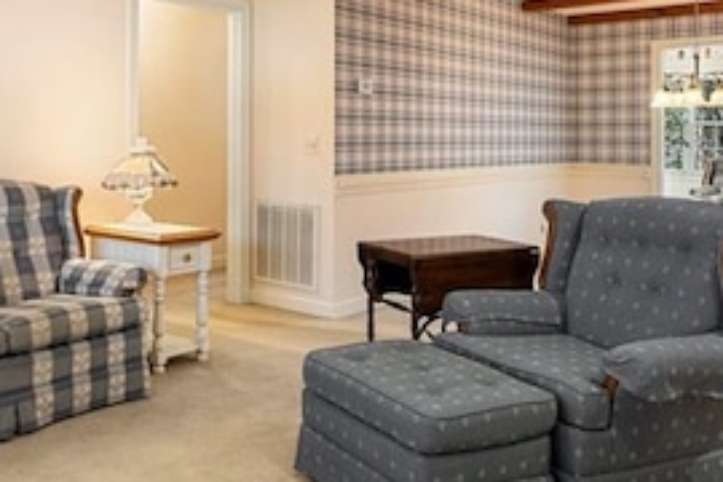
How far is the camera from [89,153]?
4.47 metres

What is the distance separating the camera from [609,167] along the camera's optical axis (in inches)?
341

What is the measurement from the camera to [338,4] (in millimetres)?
5266

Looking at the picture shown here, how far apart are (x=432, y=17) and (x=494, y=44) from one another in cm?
114

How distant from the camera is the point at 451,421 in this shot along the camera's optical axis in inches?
95.7

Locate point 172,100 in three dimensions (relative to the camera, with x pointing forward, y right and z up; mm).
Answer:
(6714, -1654, 1227)

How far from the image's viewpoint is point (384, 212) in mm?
5874

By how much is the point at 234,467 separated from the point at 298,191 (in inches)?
109

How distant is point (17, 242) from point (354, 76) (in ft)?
8.86

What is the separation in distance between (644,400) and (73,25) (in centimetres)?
339

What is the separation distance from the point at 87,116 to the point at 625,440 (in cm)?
319

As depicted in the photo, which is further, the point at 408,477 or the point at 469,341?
the point at 469,341

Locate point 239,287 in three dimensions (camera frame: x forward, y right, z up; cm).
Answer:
(579, -90, -33)

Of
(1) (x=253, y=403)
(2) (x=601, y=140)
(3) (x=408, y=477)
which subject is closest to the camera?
(3) (x=408, y=477)

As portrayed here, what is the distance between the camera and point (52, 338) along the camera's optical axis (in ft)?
10.6

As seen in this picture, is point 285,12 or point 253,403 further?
point 285,12

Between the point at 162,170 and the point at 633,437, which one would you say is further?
the point at 162,170

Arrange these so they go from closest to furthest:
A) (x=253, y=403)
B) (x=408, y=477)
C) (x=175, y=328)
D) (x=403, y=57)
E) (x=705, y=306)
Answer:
(x=408, y=477)
(x=705, y=306)
(x=253, y=403)
(x=175, y=328)
(x=403, y=57)

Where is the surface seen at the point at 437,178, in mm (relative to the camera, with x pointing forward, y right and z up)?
(6487, 564, 521)

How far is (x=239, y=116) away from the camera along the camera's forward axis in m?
5.58

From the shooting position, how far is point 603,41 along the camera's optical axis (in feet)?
28.1

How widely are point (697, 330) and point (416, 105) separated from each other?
3524mm

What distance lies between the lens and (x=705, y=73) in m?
10.3
